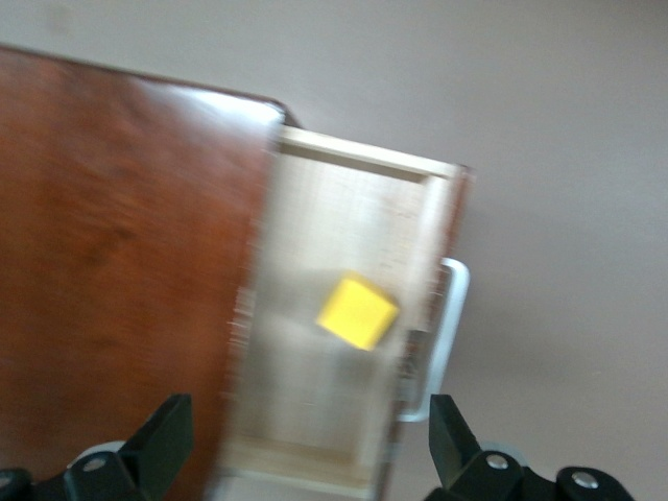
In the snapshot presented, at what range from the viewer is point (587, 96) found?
1.566ft

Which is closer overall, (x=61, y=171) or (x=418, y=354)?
(x=61, y=171)

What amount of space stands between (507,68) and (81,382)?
0.543 m

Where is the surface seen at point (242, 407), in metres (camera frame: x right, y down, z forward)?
(-0.097, 0.157, 0.415)

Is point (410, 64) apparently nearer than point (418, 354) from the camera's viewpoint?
No

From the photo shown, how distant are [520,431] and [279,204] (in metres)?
0.449

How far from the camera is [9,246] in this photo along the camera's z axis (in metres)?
0.308

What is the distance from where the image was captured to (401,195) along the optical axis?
386 millimetres

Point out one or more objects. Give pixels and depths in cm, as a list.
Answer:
- block [358,312]: 35.5 cm
- drawer [334,209]: 38.6 cm

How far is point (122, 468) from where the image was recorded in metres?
0.106

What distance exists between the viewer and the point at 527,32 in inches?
18.45

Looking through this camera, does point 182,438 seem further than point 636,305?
No

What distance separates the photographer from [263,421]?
419 millimetres

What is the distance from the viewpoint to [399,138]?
491mm

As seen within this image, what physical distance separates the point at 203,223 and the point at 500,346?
1.352ft

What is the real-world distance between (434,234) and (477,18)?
29.6 cm

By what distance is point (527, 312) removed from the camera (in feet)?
1.703

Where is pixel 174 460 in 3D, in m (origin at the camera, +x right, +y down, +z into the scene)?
(-0.055, 0.069, 0.135)
